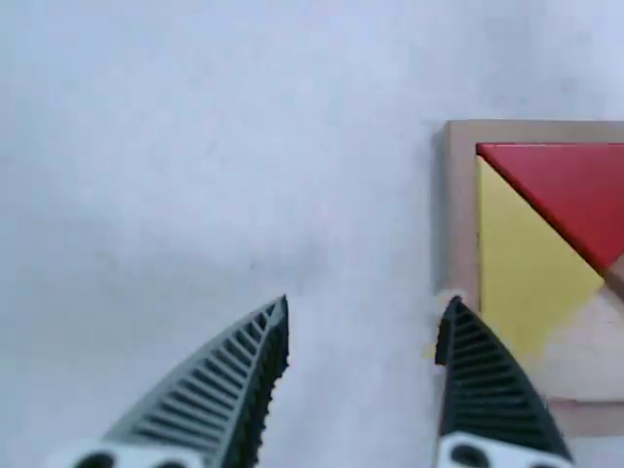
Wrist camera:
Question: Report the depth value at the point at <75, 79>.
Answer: Roughly 16.5 centimetres from the viewpoint.

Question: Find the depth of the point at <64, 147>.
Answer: About 16.4 centimetres.

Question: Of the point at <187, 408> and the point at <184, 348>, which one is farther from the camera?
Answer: That would be the point at <184, 348>.

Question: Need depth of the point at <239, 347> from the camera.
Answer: I'd estimate 10.8 centimetres.

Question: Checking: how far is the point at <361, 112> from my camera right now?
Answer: It's 16.9 centimetres away.

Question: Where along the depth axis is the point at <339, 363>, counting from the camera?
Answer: Depth: 16.4 centimetres.

